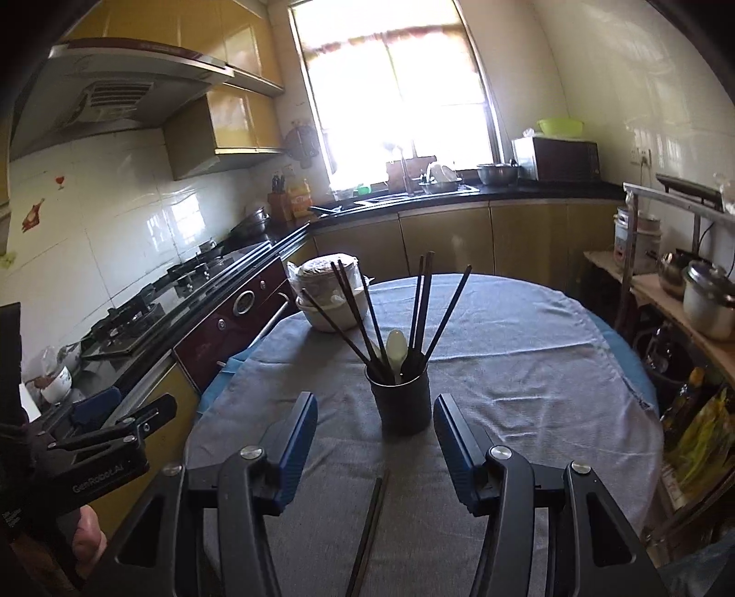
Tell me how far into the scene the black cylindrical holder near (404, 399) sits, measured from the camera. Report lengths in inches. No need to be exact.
13 in.
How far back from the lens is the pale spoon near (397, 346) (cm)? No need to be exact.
39 cm.
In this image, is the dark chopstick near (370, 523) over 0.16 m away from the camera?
Yep.
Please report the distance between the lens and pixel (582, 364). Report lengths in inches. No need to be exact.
15 in.
